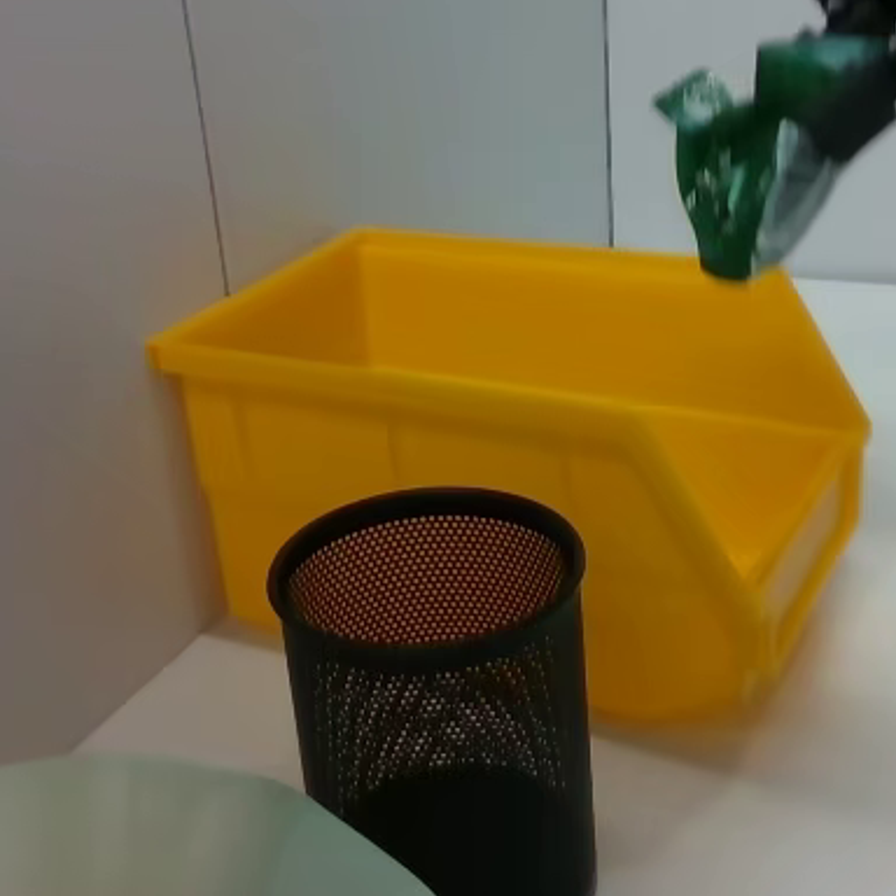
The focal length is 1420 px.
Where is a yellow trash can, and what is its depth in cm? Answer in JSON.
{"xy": [673, 404], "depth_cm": 54.6}
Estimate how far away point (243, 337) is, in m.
0.519
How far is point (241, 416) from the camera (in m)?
0.483
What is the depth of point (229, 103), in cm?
51.2
